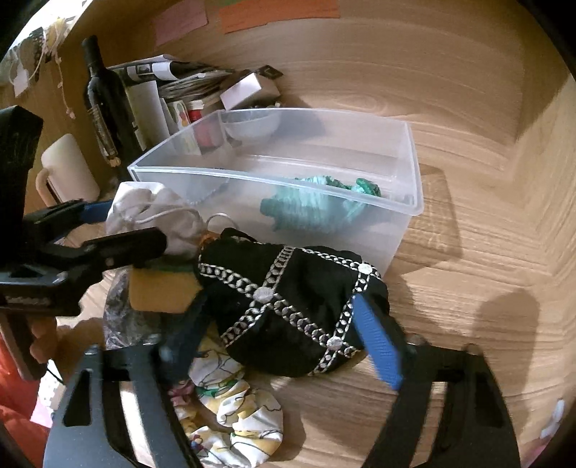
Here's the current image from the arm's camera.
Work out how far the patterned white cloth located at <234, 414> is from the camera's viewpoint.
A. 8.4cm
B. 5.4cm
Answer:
A.
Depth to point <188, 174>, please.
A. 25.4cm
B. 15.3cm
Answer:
B.
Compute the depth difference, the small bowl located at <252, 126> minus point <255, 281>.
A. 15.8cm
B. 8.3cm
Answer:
A.
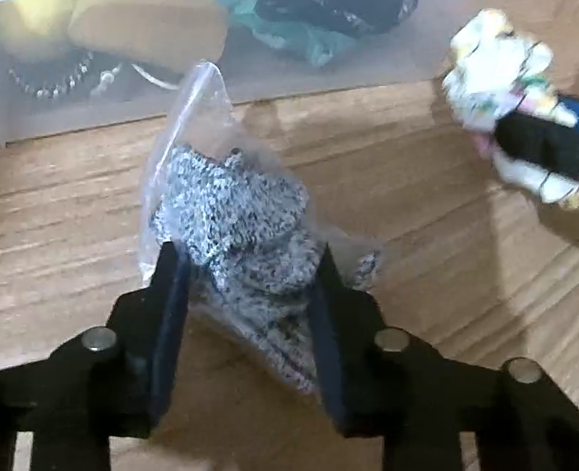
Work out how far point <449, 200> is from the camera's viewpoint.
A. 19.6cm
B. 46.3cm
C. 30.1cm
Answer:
A.
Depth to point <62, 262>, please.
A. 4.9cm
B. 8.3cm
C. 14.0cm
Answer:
C.
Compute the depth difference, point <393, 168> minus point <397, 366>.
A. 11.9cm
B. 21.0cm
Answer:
A.
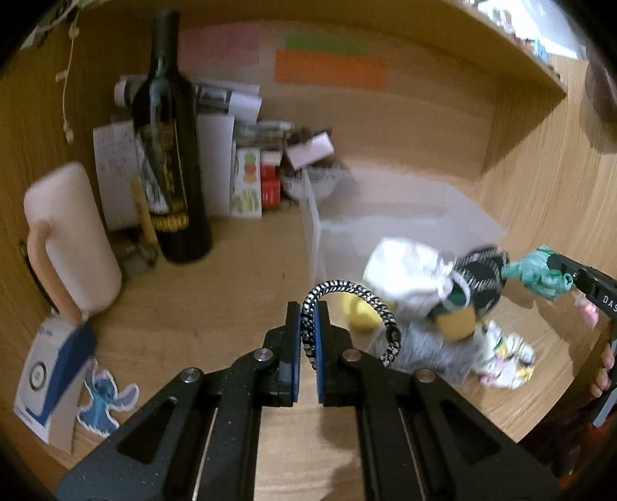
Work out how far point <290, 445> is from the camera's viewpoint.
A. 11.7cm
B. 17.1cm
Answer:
A.
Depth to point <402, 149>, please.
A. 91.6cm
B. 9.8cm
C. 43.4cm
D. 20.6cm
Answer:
C.
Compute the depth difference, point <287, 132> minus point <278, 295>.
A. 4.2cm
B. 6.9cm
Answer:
B.
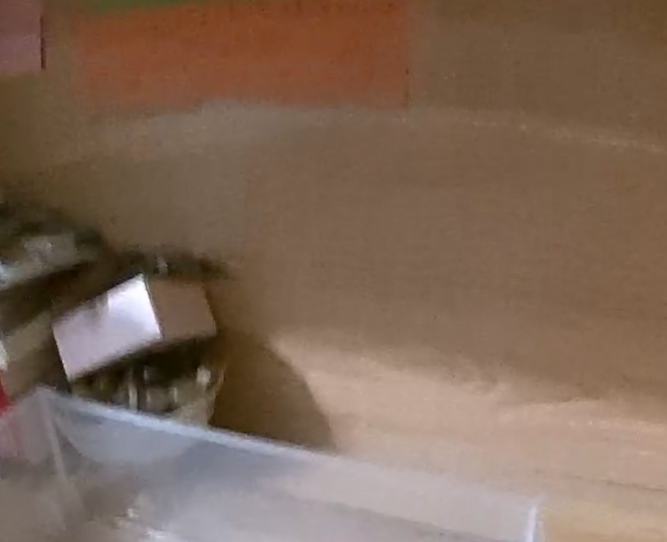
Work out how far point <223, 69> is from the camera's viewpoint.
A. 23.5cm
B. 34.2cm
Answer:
B.
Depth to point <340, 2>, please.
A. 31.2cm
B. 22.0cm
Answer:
A.
